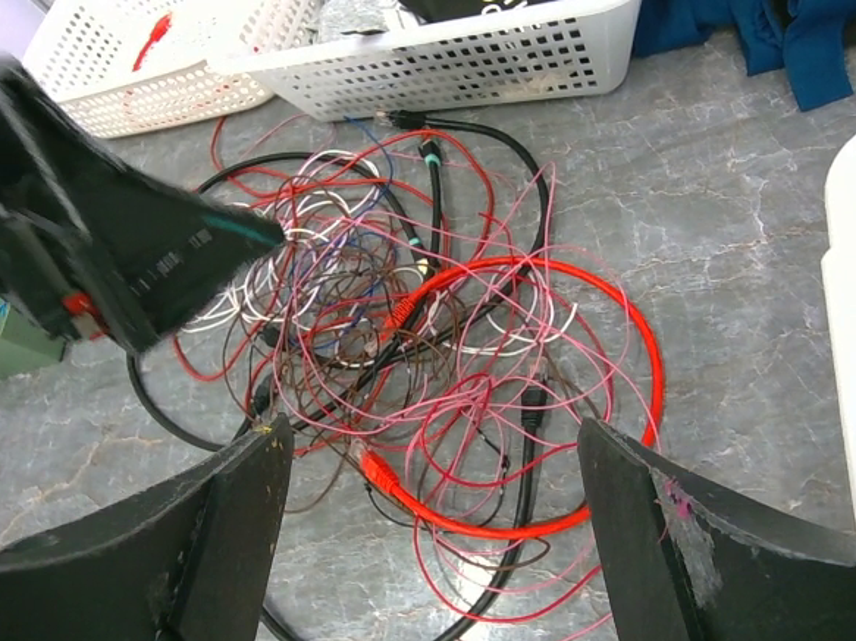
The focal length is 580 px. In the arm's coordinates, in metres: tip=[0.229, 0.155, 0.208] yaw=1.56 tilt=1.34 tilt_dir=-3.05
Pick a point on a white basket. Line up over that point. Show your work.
White basket: pixel (564, 47)
Where the gripper would land: (580, 534)
Error right in the image ≈ 0.038 m (as if seen from straight overhead; perspective puts the point's pixel left of the landing spot)
Error up in the image ≈ 0.283 m
Image right, in the arm's axes = (cos(yaw), sin(yaw)) = (cos(1.56), sin(1.56)) = (0.011, 1.000)
Image up, in the arm's axes = (-sin(yaw), cos(yaw)) = (-1.000, 0.011)
Move = error right · image right + error up · image up = 0.038 · (0.011, 1.000) + 0.283 · (-1.000, 0.011) = (-0.283, 0.041) m
New position = tip + move = (0.229, 0.155) + (-0.283, 0.041) = (-0.054, 0.196) m
Distance to move = √((-0.283)² + 0.041²) = 0.286 m
Lined up before moving (within 0.02 m)? 0.286 ≥ 0.02, so no
